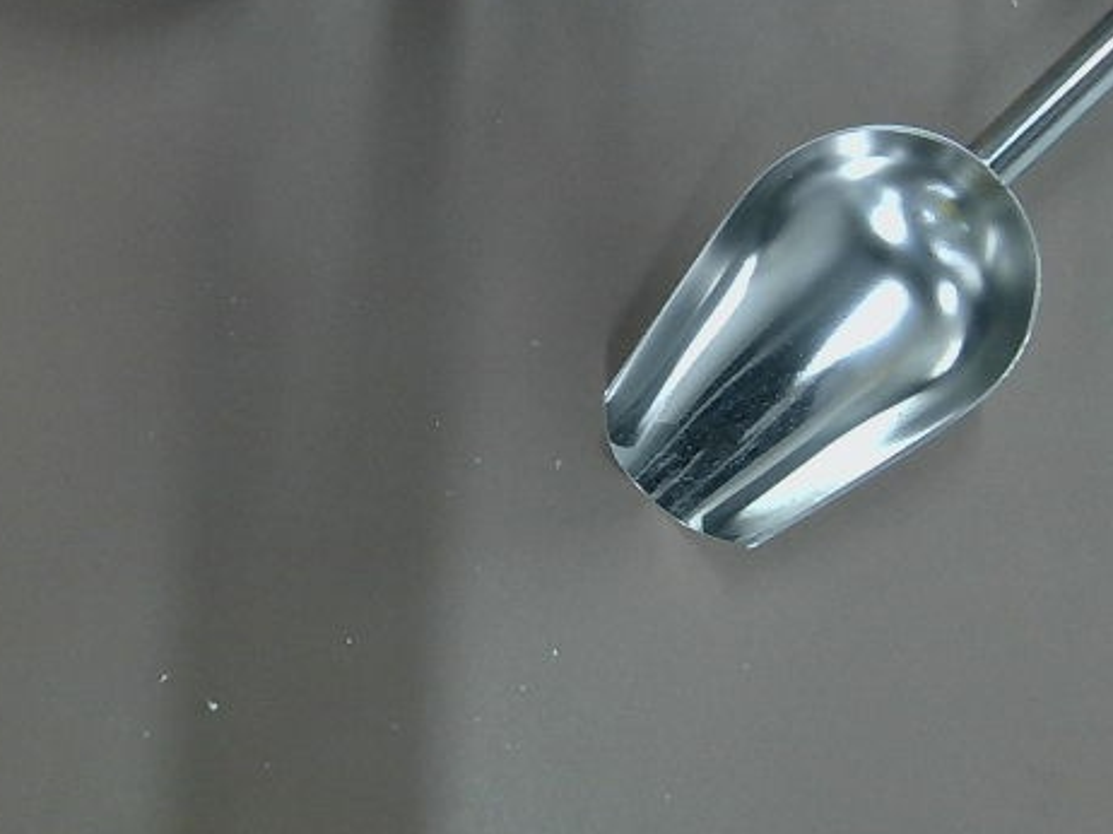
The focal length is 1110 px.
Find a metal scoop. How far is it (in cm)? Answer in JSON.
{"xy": [834, 329], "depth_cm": 35.6}
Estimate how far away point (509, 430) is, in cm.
38.1
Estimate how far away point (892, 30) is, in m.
0.39
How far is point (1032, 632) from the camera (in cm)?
37.4
